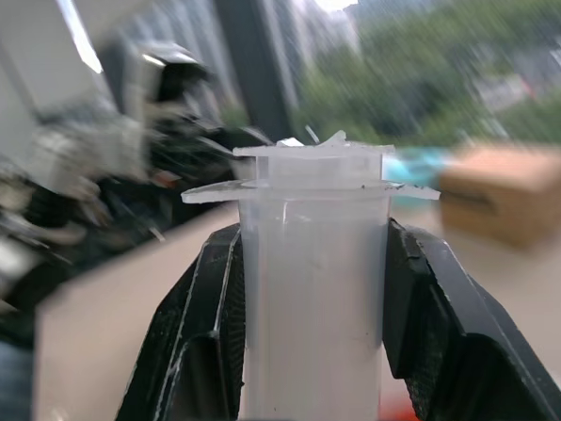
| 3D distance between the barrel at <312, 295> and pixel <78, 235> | 38 cm |
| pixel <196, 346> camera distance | 6 cm |
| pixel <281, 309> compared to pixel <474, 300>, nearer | pixel <474, 300> |
